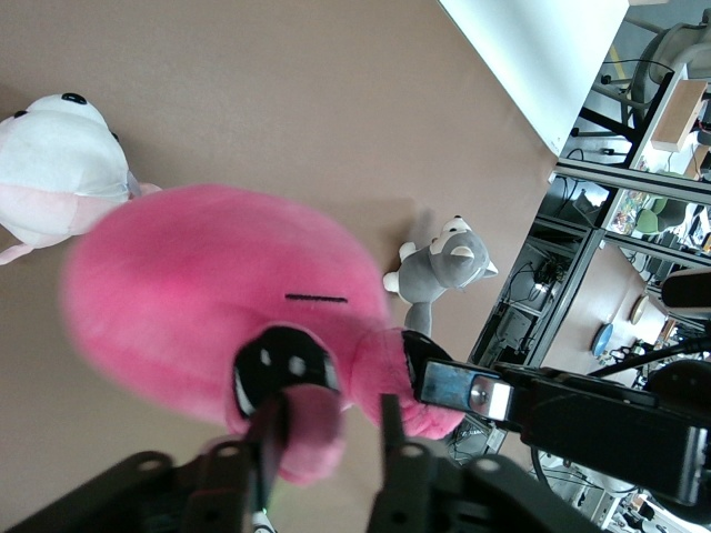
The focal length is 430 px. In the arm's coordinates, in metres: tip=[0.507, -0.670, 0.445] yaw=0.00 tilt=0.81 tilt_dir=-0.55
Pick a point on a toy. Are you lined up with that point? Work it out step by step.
Toy: pixel (213, 297)
Where the gripper would land, going straight down: (331, 434)
Gap right in the image ≈ 0.005 m (measured parallel to the ground, though from here the point appears left of the landing spot)
Gap up in the image ≈ 0.014 m
Image right, in the arm's axes = (cos(yaw), sin(yaw)) = (cos(0.00), sin(0.00)) = (1.000, 0.000)
Image up, in the arm's axes = (-sin(yaw), cos(yaw)) = (0.000, 1.000)
Move = gap right * image right + gap up * image up = 0.005 * (1.000, 0.000) + 0.014 * (0.000, 1.000) = (0.005, 0.014) m
Target = tip + move = (0.507, -0.670) + (0.005, 0.014) = (0.512, -0.656) m
Length of the move = sqrt(0.005^2 + 0.014^2) = 0.015 m
Lined up (within 0.02 m)? 0.015 < 0.02, so yes
